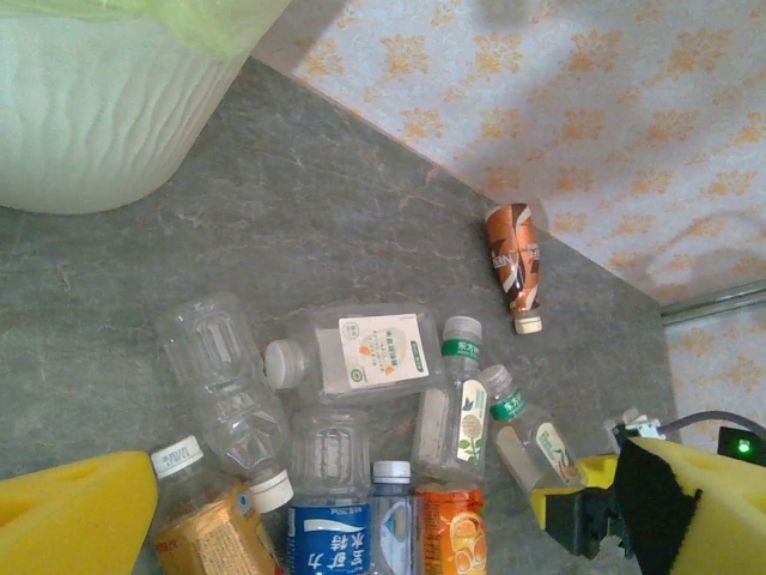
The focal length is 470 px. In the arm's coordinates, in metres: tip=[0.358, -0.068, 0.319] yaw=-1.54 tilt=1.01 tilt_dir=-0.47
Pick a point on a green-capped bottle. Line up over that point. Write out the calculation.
Green-capped bottle: pixel (453, 418)
Where the gripper would land: (123, 478)
Offset right in the image ≈ 0.261 m
Offset up in the image ≈ 0.051 m
Image right, in the arm's axes = (cos(yaw), sin(yaw)) = (cos(-1.54), sin(-1.54)) = (0.031, -1.000)
Image up, in the arm's axes = (-sin(yaw), cos(yaw)) = (1.000, 0.031)
Move = offset right × image right + offset up × image up = 0.261 × (0.031, -1.000) + 0.051 × (1.000, 0.031) = (0.059, -0.259) m
Goal = tip + move = (0.358, -0.068) + (0.059, -0.259) = (0.417, -0.327) m
Length of the move = √(0.059² + (-0.259)²) = 0.266 m
Lined up before the move (within 0.02 m)? 0.266 ≥ 0.02, so no
